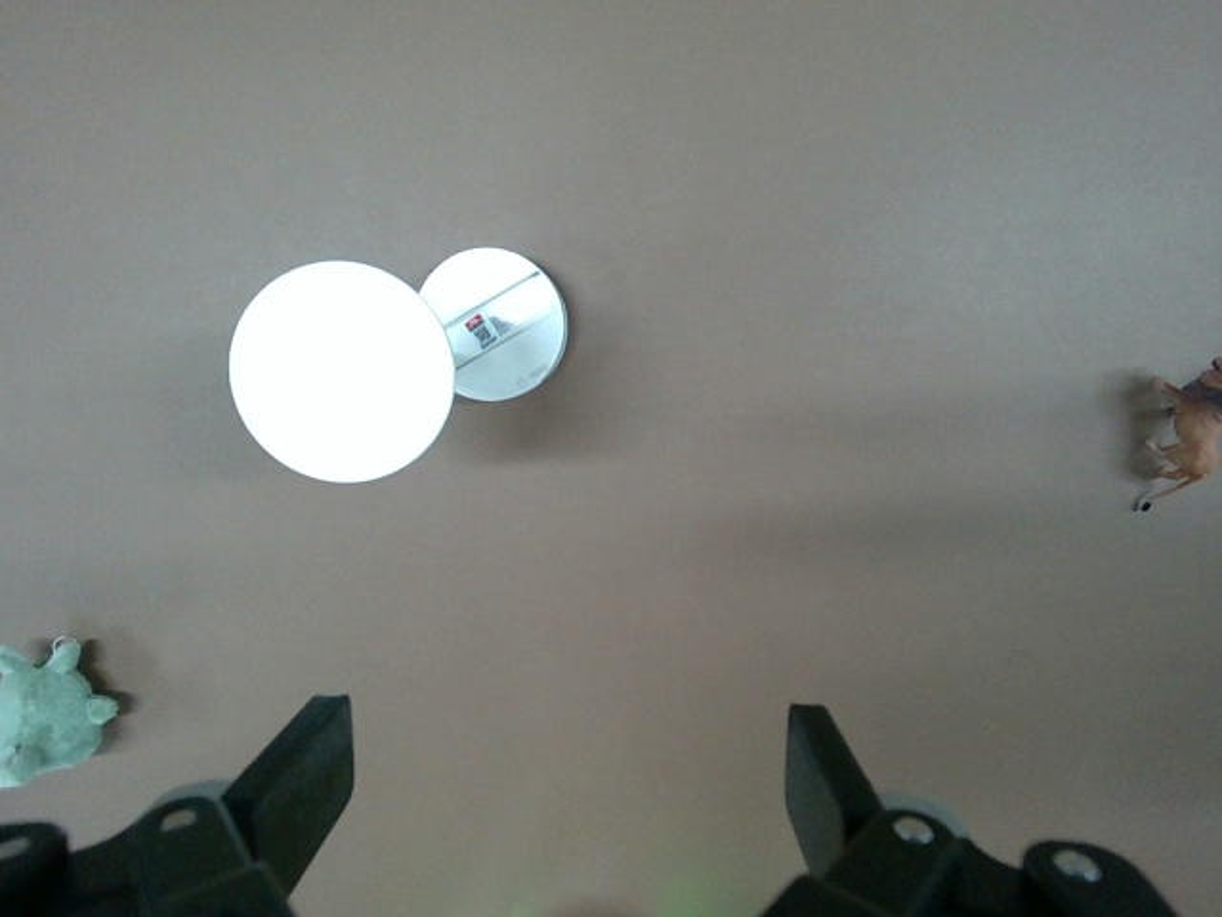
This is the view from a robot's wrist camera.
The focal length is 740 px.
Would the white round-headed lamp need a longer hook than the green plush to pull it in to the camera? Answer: No.
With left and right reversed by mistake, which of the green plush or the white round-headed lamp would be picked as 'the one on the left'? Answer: The white round-headed lamp.
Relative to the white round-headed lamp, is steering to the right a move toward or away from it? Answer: Away from.
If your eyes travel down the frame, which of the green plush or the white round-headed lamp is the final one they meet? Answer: The green plush.
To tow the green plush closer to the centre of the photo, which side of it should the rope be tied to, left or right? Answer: Right.
